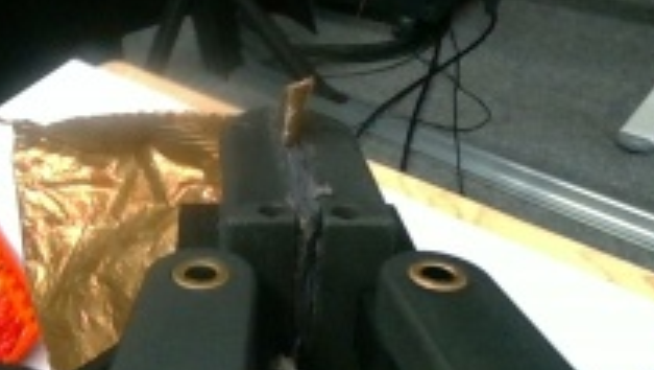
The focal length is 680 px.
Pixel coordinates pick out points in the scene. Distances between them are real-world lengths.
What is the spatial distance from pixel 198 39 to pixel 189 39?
0.479ft

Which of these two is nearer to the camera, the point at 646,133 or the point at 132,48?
the point at 646,133

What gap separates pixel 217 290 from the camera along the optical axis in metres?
0.07

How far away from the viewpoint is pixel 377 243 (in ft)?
0.27

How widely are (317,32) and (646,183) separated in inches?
30.24

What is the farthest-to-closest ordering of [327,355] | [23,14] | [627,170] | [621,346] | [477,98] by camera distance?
[477,98]
[627,170]
[23,14]
[621,346]
[327,355]

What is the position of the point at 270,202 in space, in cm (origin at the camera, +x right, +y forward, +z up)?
(-0.7, 8.5, -0.2)

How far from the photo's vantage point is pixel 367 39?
178.1 cm

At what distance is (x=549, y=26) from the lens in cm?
179.8

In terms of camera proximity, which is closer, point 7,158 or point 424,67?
point 7,158

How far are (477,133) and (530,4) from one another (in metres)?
0.55

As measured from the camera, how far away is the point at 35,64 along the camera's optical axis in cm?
137.4

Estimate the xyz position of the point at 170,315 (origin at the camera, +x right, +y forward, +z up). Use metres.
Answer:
(-0.015, 0.066, -0.013)

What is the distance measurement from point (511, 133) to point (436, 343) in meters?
1.50

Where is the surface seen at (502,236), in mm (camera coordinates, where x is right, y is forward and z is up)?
(111, 473, -33)

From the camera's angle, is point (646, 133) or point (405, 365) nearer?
point (405, 365)

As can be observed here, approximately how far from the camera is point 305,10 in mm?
1612

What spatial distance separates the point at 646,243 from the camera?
1272 millimetres

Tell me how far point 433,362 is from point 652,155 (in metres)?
1.50

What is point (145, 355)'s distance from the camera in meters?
0.06

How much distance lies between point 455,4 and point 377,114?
1.349 ft

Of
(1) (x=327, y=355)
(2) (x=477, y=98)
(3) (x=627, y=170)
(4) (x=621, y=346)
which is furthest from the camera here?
(2) (x=477, y=98)

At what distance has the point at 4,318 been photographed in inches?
16.87
